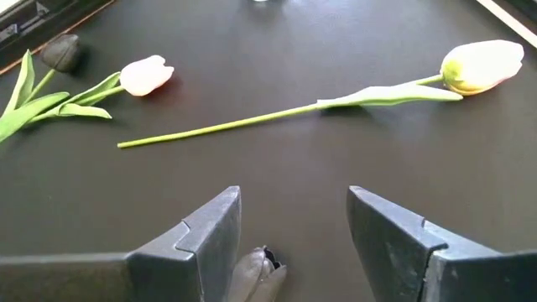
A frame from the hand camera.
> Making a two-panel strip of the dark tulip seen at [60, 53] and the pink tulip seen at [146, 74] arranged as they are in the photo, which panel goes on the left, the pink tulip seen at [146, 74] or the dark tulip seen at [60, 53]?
The dark tulip
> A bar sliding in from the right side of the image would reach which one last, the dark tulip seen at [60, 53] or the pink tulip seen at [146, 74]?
The dark tulip
